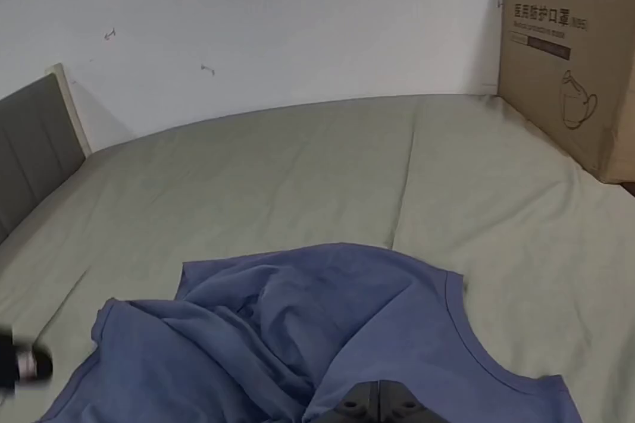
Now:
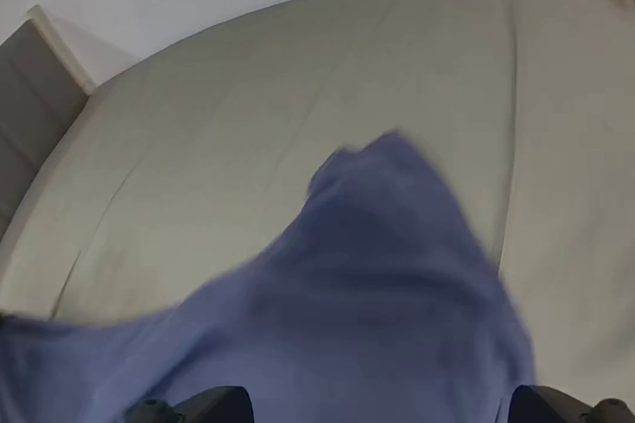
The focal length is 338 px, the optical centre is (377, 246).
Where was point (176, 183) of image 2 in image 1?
[203, 199]
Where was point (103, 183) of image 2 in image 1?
[130, 203]
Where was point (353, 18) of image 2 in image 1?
[314, 122]
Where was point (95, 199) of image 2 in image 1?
[123, 211]
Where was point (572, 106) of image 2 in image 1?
[443, 158]
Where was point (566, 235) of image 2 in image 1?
[435, 204]
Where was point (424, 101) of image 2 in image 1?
[359, 161]
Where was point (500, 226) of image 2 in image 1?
[400, 202]
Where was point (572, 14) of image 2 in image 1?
[454, 116]
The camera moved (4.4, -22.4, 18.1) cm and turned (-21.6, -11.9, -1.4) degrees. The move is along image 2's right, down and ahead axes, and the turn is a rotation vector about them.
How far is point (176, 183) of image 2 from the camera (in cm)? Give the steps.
Same point in image 1: (203, 199)
Lens distortion: too large to triangulate
Estimated depth: about 35.2 cm
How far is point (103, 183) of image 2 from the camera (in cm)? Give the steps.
Same point in image 1: (130, 203)
Lens distortion: too large to triangulate
Estimated depth: about 40.8 cm
